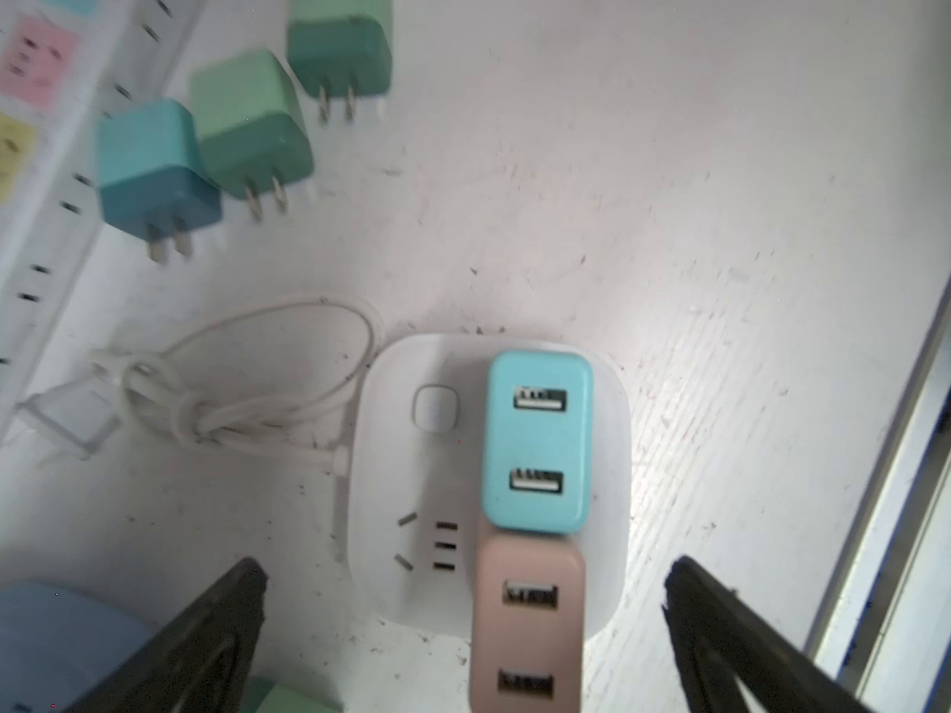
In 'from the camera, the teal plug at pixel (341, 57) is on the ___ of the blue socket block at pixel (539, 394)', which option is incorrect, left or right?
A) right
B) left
A
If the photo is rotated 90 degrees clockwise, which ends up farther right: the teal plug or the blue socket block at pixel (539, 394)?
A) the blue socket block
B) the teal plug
B
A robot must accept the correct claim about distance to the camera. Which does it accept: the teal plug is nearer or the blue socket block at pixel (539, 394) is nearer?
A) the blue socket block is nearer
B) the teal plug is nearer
A
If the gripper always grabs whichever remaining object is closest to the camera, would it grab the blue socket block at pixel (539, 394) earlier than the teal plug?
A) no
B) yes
B
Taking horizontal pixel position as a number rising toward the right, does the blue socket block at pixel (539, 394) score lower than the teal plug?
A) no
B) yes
A
